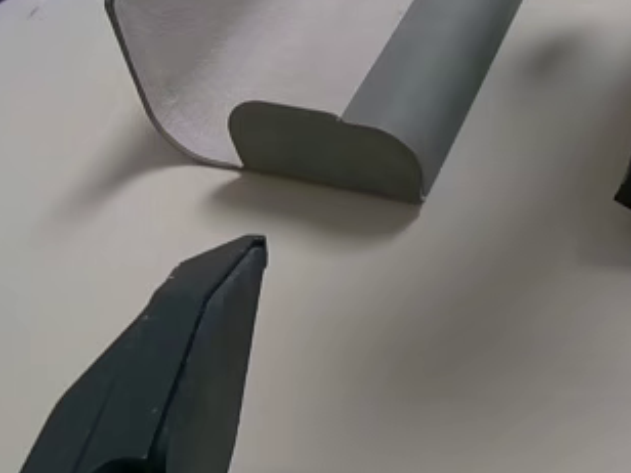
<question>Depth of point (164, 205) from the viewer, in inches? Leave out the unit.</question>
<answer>9.5</answer>
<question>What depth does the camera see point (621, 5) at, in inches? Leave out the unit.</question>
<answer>10.1</answer>
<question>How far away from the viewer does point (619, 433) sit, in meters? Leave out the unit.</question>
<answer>0.164</answer>
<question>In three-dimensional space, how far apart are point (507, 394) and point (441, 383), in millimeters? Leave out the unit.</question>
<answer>15</answer>
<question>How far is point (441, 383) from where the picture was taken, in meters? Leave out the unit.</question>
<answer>0.182</answer>
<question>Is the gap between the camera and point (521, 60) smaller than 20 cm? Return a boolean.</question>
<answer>False</answer>
